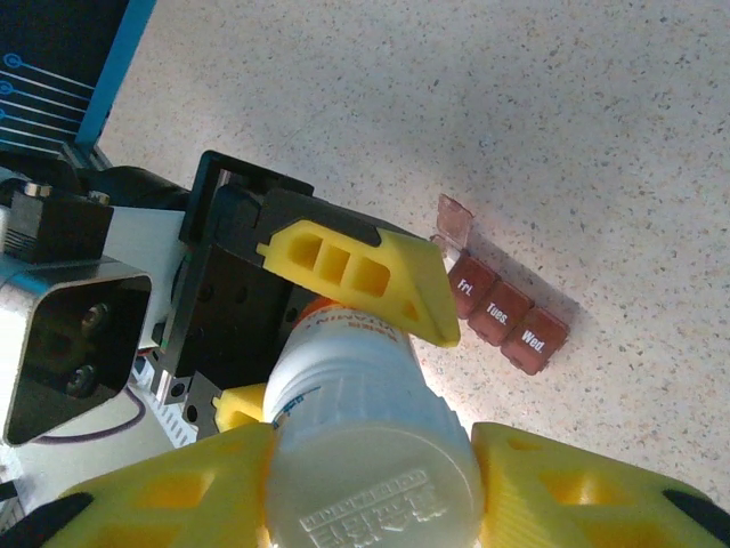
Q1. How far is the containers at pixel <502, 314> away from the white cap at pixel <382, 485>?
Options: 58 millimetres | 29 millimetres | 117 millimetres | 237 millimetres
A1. 237 millimetres

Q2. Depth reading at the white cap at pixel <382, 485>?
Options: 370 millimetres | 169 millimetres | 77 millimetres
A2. 77 millimetres

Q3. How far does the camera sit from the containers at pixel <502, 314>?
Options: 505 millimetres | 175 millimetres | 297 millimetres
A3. 297 millimetres

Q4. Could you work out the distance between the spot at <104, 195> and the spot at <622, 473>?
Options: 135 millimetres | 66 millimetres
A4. 135 millimetres

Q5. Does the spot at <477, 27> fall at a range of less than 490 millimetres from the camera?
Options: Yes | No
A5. Yes

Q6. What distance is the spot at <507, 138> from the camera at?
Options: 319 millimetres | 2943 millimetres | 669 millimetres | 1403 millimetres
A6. 319 millimetres

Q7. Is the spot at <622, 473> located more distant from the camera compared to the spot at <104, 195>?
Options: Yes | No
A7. No

